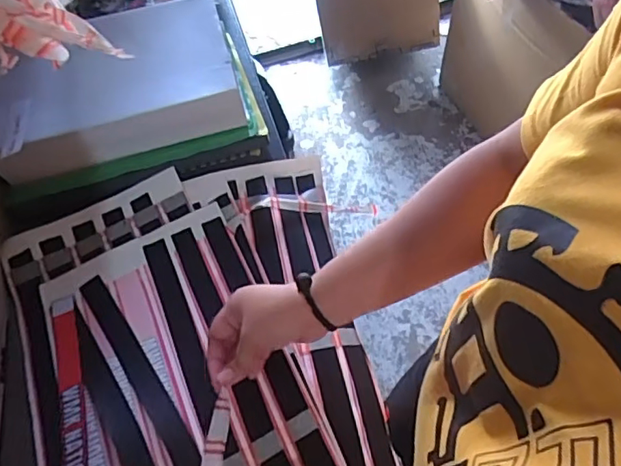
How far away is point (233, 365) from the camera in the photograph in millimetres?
514

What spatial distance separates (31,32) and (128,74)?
0.282 m

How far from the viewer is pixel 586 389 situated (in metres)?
0.240

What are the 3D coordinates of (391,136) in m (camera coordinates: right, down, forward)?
(0.257, -0.308, 1.642)

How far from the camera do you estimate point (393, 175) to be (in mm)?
1595

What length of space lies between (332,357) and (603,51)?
380mm

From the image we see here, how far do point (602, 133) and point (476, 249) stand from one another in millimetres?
223

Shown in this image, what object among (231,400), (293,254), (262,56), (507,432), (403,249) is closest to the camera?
(507,432)

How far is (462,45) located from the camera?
1.618m

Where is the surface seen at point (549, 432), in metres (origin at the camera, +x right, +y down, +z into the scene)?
(0.110, 0.088, 0.257)

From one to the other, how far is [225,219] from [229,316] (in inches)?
6.21

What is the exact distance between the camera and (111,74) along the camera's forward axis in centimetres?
66.4

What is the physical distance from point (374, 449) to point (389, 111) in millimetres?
1320

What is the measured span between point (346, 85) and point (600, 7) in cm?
91.6

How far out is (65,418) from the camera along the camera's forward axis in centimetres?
55.6

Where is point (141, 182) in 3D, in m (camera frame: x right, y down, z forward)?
(-0.203, -0.066, 0.670)

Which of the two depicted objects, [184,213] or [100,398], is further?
[184,213]

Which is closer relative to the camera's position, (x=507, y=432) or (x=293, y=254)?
(x=507, y=432)

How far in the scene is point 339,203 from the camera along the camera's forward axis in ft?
5.094

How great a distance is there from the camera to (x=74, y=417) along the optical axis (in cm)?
55.6

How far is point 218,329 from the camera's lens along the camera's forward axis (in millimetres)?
524

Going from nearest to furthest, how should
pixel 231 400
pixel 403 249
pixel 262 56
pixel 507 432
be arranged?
pixel 507 432
pixel 403 249
pixel 231 400
pixel 262 56
